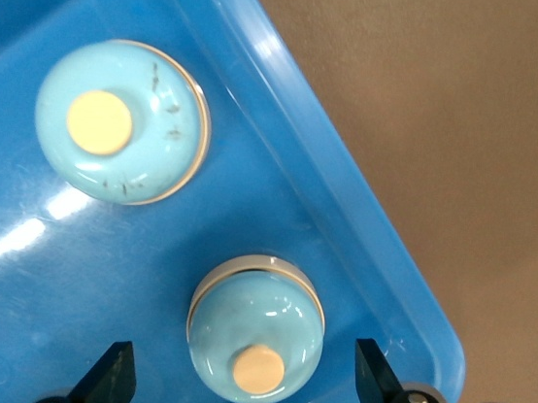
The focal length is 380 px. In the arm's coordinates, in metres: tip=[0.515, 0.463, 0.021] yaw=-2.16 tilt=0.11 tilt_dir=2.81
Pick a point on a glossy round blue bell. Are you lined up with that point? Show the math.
Glossy round blue bell: at (254, 319)
Going straight down, the gripper lands at: (244, 347)
Offset right in the image ≈ 0.005 m
Offset up in the image ≈ 0.020 m
Image right, in the arm's axes = (cos(yaw), sin(yaw)) = (cos(-2.16), sin(-2.16)) = (-0.556, -0.831)
Image up, in the arm's axes = (-sin(yaw), cos(yaw)) = (0.831, -0.556)
Move = offset right × image right + offset up × image up = 0.005 × (-0.556, -0.831) + 0.020 × (0.831, -0.556) = (0.014, -0.015) m
Goal = tip + move = (0.515, 0.463) + (0.014, -0.015) = (0.529, 0.448) m
Length of the move = √(0.014² + (-0.015)²) = 0.021 m
Lined up (within 0.02 m)? 0.021 ≥ 0.02, so no
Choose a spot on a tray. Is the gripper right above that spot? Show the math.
Tray: at (65, 274)
Going straight down, the gripper lands at: (244, 347)
Offset right in the image ≈ -0.085 m
Offset up in the image ≈ 0.028 m
Image right, in the arm's axes = (cos(yaw), sin(yaw)) = (cos(-2.16), sin(-2.16)) = (-0.556, -0.831)
Image up, in the arm's axes = (-sin(yaw), cos(yaw)) = (0.831, -0.556)
Move = offset right × image right + offset up × image up = -0.085 × (-0.556, -0.831) + 0.028 × (0.831, -0.556) = (0.071, 0.055) m
Goal = tip + move = (0.515, 0.463) + (0.071, 0.055) = (0.586, 0.518) m
Length of the move = √(0.071² + 0.055²) = 0.090 m
Lined up (within 0.02 m)? 0.090 ≥ 0.02, so no
